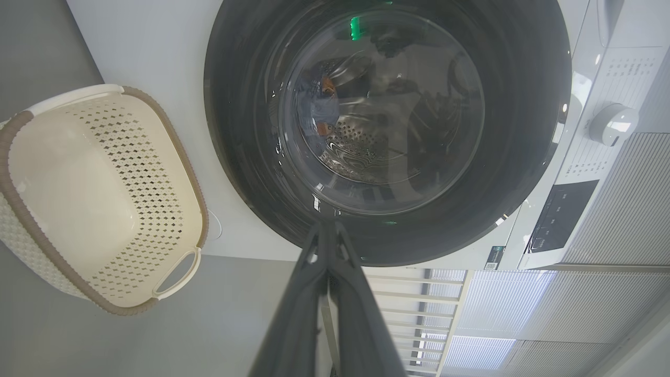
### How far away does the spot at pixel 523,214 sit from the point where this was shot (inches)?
15.9

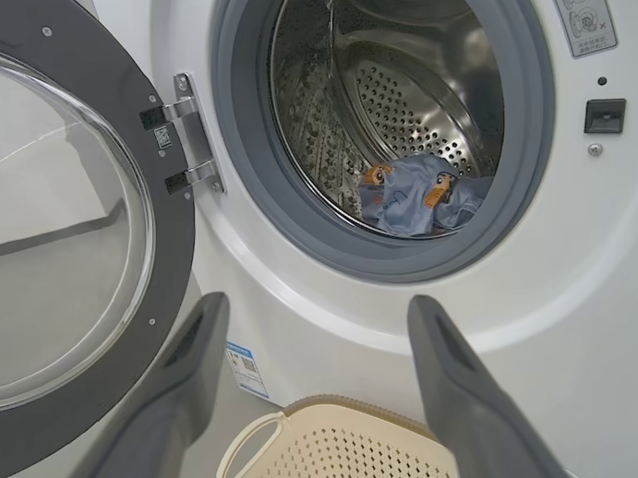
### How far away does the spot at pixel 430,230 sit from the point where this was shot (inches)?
19.2

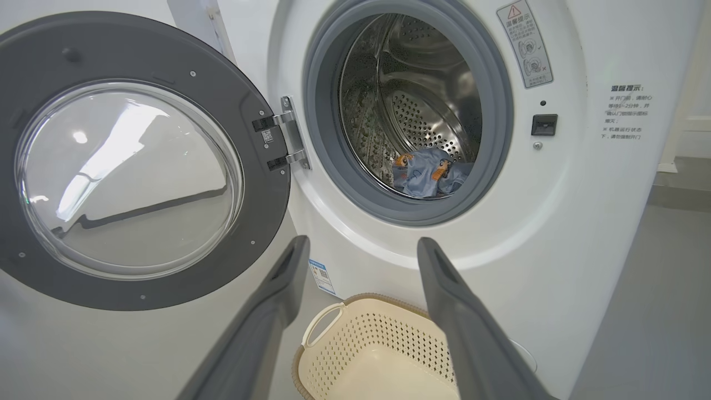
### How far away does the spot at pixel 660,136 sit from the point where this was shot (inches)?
8.4

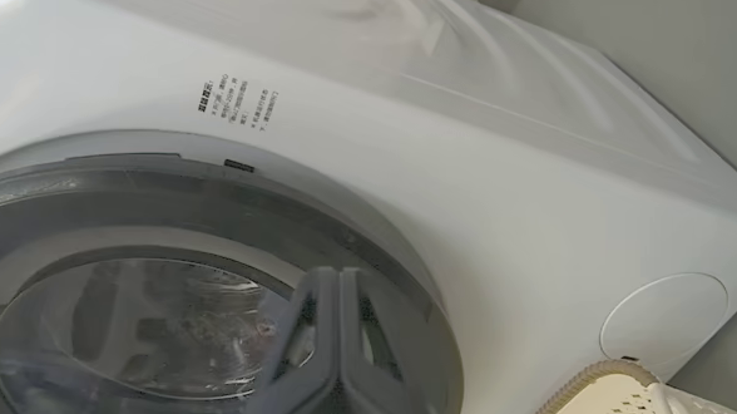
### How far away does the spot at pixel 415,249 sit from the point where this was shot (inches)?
17.2

